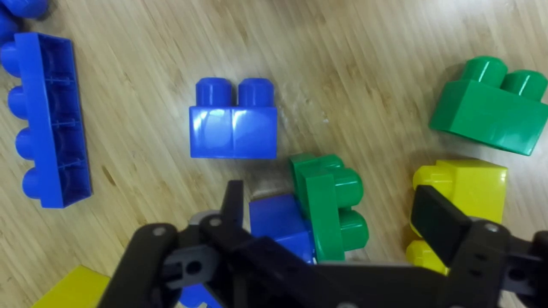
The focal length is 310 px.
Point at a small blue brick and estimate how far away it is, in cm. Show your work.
Pixel: (233, 132)
Edges: (189, 118), (277, 118)
Apparent size = 277 - 189 = 88 px
True size ~ 6.1 cm
Distance = focal length * true size / apparent size = 310 * 6.1 / 88 = 21.5 cm
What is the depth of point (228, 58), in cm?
24.6
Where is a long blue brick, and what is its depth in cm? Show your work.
Pixel: (53, 124)
Edges: (33, 32), (57, 208)
Apparent size = sqrt((57 - 33)**2 + (208 - 32)**2) = 178 px
True size ~ 12.5 cm
Distance = focal length * true size / apparent size = 310 * 12.5 / 178 = 21.8 cm
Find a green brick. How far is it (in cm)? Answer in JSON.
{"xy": [492, 113], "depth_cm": 22.0}
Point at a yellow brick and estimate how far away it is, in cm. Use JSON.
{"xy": [482, 188], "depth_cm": 23.0}
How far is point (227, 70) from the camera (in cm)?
24.8
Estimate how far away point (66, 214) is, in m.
0.275
